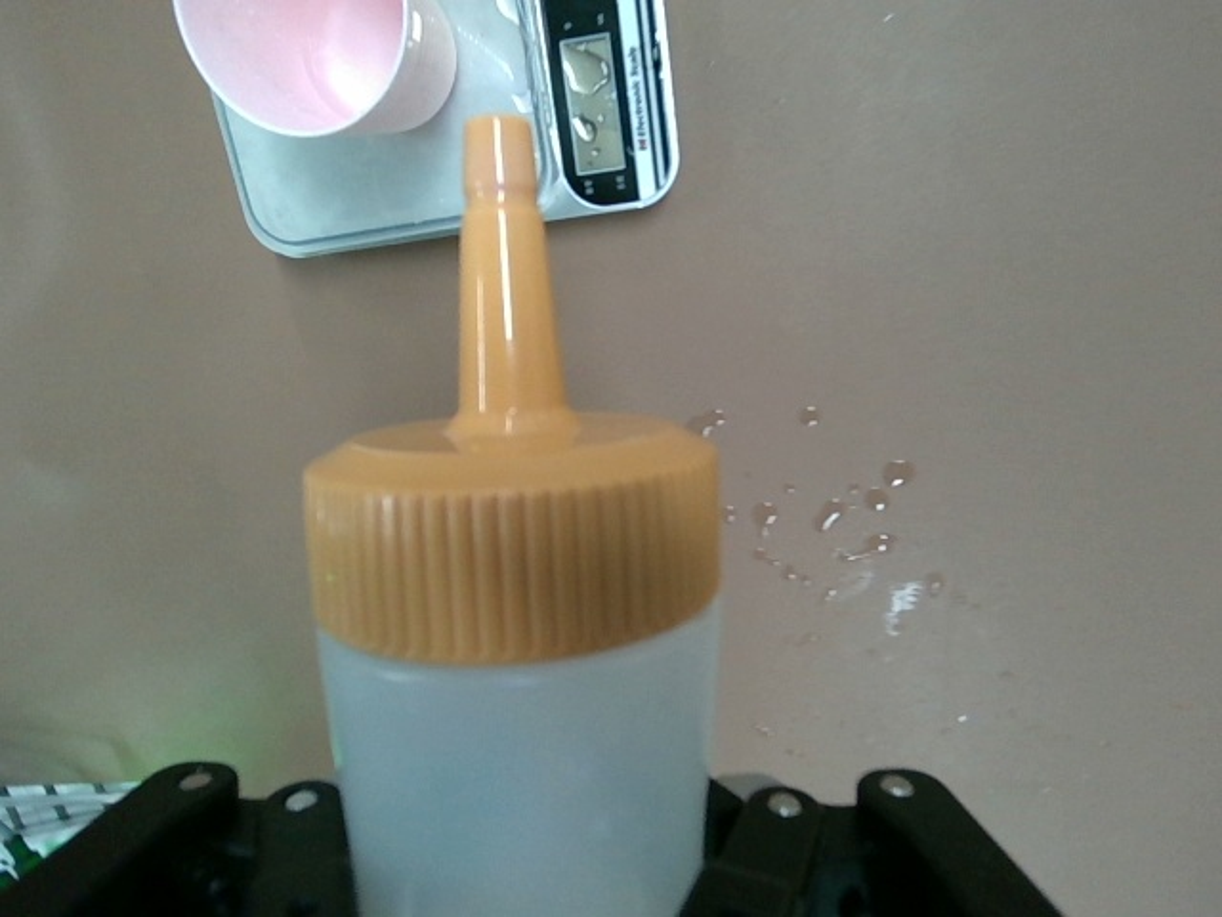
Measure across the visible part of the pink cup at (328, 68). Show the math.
Actual size ≈ 9.6 cm
Edge pixels: (199, 68), (455, 68)
Size in the image = 455 − 199 = 256 px
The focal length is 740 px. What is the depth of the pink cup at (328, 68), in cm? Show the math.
Distance = focal length × actual size ÷ size in the image = 740 × 9.6 ÷ 256 = 27.8 cm
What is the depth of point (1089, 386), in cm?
35.4
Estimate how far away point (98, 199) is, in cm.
38.4
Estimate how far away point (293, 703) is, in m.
0.473
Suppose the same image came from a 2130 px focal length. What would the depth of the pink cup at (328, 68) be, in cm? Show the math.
Distance = focal length × actual size ÷ size in the image = 2130 × 9.6 ÷ 256 = 79.9 cm
